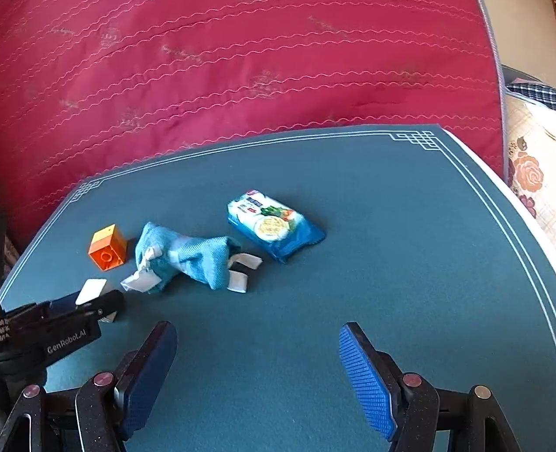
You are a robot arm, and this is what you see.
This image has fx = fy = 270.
Query: Guess how far the red quilted mattress @ (x=212, y=53) is from the lens. Answer in centimetres. No need to be exact. Answer in JSON.
Result: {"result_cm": 47}
Query: Which of point (x=477, y=205) and point (x=71, y=150) is at the greater distance from the camera? Answer in JSON.
Result: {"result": "point (x=71, y=150)"}
Query: How far into the scene is point (x=219, y=112), counting from the camera? Answer in centimetres. No need to be exact. Answer in JSON.
Result: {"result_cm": 52}
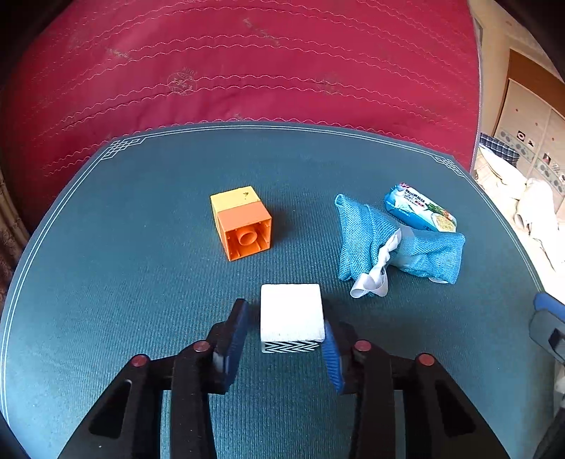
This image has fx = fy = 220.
Query: Guess how far point (x=407, y=400) is from the lens. Answer in centimetres. No need to be exact. Answer in JSON.
Result: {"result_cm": 5}
Query: Which of point (x=125, y=256) and the white cube @ (x=291, y=311) is at the greater distance from the camera? Answer in JSON.
Result: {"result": "point (x=125, y=256)"}
Query: How far into the scene is the crumpled blue cloth @ (x=371, y=240), counting from the camera? Answer in centimetres. No need to be exact. Answer in JSON.
Result: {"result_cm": 13}
